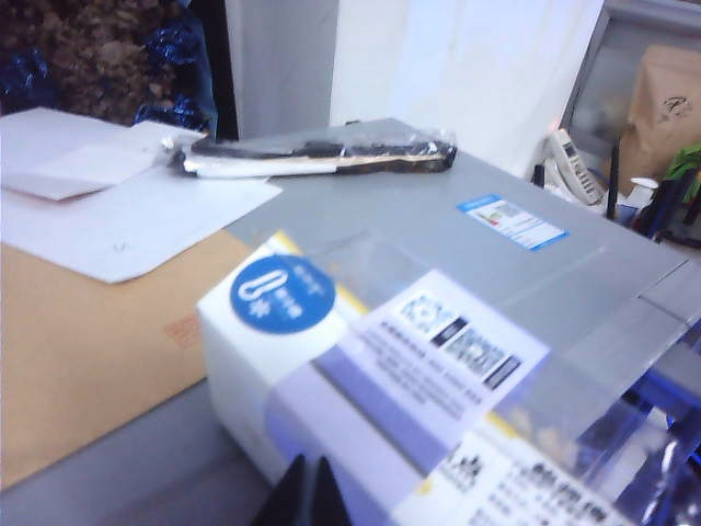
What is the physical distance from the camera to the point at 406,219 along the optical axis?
32.3 cm

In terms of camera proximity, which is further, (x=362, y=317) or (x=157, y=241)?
(x=157, y=241)

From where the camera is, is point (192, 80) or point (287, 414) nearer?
point (287, 414)

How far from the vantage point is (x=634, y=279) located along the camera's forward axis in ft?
0.982

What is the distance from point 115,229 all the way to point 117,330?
7.8 centimetres

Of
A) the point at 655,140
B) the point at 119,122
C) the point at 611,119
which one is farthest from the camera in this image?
the point at 611,119

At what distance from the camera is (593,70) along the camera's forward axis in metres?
1.070

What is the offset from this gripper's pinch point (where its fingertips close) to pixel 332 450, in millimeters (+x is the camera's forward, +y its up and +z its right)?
(14, -3, 3)

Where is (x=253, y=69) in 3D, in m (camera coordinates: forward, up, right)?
(0.659, 0.257, -0.141)

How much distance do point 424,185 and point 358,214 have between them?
0.074m

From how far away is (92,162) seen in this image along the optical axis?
32.3cm

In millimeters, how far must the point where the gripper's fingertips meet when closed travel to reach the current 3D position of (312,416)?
19

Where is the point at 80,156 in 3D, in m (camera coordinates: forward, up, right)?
(0.328, 0.071, -0.183)

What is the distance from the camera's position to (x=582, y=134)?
1123 mm

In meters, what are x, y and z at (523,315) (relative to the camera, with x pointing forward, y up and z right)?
(0.257, -0.026, 0.084)

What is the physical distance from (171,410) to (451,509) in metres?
0.121

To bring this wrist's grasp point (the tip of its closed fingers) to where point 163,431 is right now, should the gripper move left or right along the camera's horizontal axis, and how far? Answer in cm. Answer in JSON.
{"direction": "left", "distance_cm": 6.0}

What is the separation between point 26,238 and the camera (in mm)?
250

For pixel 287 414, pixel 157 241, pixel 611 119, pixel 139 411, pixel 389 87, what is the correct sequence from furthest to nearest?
pixel 611 119 > pixel 389 87 > pixel 157 241 > pixel 139 411 > pixel 287 414

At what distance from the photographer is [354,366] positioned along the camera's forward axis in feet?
0.396

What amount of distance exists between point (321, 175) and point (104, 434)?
0.232 m

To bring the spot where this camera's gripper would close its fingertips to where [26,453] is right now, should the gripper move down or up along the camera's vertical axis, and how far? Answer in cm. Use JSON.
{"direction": "down", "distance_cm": 2.3}

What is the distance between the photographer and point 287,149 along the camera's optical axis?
0.369 m

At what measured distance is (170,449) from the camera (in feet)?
0.558

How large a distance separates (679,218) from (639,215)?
0.187 ft

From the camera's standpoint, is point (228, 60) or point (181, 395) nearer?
point (181, 395)

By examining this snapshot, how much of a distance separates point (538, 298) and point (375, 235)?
10.0cm
